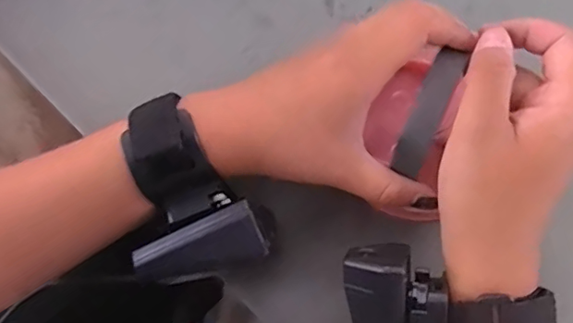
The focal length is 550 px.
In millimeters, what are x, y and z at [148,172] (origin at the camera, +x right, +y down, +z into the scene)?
(-65, 5, 257)

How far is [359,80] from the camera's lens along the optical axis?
0.264m

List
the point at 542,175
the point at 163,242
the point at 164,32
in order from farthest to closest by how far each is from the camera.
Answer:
1. the point at 164,32
2. the point at 163,242
3. the point at 542,175

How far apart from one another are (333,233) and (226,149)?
87 mm

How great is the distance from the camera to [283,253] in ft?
1.015

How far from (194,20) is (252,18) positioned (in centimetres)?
3.7

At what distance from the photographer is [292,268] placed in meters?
0.311

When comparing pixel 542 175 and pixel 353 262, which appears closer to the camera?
pixel 542 175

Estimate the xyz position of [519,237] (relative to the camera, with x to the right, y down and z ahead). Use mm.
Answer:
(101, 33, 235)

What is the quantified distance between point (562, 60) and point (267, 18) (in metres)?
0.175

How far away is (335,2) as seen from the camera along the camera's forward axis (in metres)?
0.344

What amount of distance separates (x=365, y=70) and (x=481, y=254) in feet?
0.326

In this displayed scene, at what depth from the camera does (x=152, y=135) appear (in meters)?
0.257

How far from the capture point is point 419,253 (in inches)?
12.26

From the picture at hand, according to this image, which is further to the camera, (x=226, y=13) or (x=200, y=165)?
(x=226, y=13)

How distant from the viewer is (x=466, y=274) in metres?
0.243

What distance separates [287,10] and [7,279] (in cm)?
22.1

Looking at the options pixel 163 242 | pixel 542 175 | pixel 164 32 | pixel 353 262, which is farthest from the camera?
pixel 164 32

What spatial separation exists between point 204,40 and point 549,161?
8.32 inches

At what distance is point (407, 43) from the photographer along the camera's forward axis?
0.847 ft

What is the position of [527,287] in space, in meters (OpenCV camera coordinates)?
(0.106, 0.055, 0.240)

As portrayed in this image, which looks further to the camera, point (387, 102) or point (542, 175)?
point (387, 102)

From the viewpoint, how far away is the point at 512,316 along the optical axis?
0.232 metres
